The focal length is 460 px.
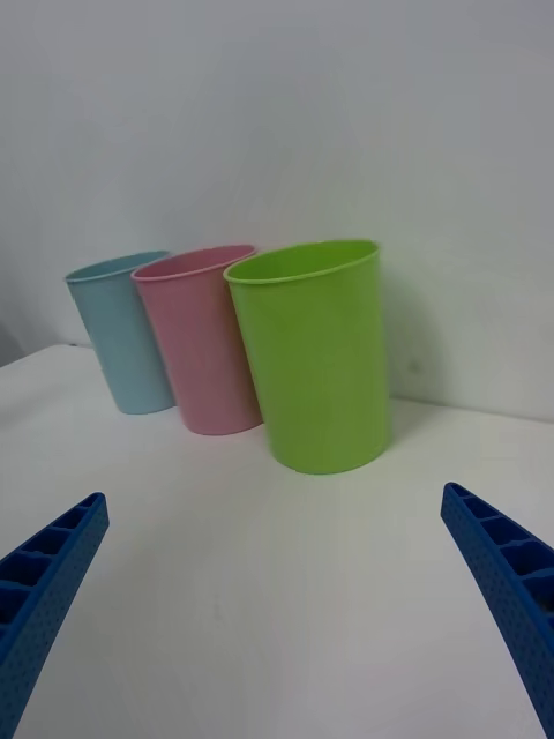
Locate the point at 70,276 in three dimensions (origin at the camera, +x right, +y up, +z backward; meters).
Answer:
(-0.308, 0.148, -0.691)

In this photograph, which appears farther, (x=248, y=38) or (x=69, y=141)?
(x=69, y=141)

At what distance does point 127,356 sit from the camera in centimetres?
67.8

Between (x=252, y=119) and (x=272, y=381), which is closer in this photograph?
(x=272, y=381)

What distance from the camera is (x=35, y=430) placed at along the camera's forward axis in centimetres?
73.8

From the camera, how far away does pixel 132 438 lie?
656 millimetres

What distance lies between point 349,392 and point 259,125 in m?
0.356

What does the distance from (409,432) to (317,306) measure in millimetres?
222

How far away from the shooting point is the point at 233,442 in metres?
0.599

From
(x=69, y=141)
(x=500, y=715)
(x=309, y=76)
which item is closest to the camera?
(x=500, y=715)

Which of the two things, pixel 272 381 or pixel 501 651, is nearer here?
pixel 501 651

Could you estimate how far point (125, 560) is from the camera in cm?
44.0

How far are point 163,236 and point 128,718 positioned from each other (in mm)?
642

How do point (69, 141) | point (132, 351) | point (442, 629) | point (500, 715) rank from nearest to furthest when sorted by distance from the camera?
point (500, 715)
point (442, 629)
point (132, 351)
point (69, 141)

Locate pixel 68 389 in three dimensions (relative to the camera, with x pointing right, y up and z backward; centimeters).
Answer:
(-39.0, -3.2, -86.6)

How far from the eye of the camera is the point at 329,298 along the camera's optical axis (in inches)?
16.28

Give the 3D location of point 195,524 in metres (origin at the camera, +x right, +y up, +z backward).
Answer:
(-0.079, -0.156, -0.467)

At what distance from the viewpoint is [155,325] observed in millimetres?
568

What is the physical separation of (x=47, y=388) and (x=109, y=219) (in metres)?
0.352

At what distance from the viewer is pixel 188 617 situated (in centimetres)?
37.0

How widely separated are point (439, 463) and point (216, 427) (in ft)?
0.942

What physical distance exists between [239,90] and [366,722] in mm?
638

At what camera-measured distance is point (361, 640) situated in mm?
323
